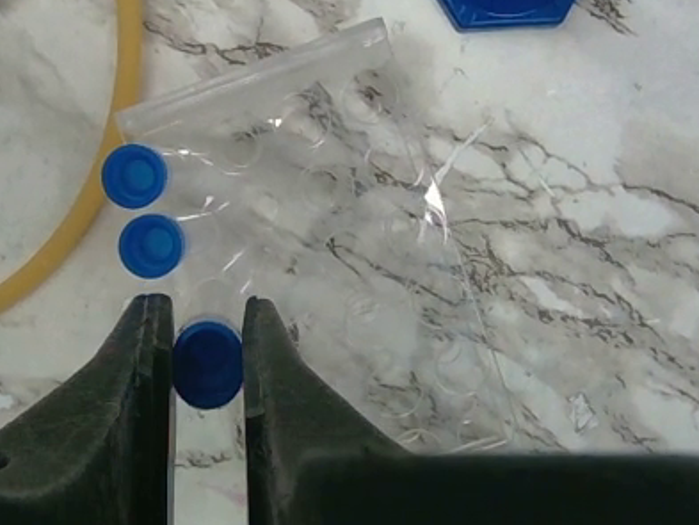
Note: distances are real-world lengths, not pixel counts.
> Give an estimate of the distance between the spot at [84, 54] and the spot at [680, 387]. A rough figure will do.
21cm
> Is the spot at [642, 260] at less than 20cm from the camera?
No
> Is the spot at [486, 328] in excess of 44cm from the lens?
No
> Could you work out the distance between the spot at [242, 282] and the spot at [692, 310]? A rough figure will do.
14cm
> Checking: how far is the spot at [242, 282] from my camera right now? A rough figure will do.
24cm
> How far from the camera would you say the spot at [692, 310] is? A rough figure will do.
25cm
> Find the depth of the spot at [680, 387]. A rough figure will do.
25cm
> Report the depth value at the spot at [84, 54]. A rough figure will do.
23cm
